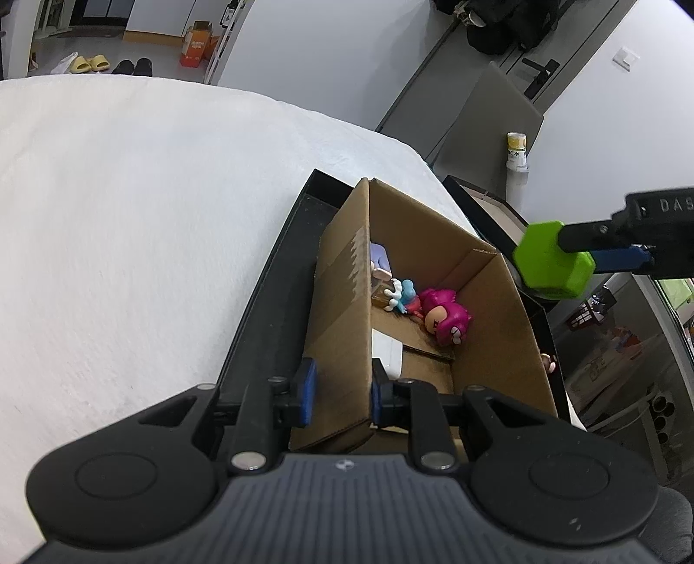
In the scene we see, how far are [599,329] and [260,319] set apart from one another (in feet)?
2.851

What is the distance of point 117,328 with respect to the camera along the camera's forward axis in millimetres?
173

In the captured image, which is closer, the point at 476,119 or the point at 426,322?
the point at 426,322

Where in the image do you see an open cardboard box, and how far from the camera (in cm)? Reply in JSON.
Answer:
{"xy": [498, 321], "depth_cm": 25.5}

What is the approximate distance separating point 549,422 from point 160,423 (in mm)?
102

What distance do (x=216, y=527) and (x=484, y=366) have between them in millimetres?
253

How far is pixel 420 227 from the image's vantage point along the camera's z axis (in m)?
0.272

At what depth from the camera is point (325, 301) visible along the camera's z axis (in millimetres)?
193

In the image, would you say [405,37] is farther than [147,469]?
Yes

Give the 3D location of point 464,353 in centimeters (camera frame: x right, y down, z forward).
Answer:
(11.0, 5.8, 27.7)

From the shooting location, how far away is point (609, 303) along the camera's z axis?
0.662 meters

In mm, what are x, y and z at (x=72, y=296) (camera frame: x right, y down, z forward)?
(-187, 5, 165)

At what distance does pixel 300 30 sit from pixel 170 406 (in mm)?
1519

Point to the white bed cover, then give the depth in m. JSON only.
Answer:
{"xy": [129, 216], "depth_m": 0.229}

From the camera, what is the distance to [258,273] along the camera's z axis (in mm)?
263

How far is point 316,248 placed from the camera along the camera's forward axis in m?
0.312

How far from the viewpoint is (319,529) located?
0.141 feet

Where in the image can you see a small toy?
(547,362)

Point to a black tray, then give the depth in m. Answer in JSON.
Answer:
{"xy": [260, 299], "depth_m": 0.242}

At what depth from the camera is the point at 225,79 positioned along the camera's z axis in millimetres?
1151

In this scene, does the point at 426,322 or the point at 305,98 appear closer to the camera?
the point at 426,322
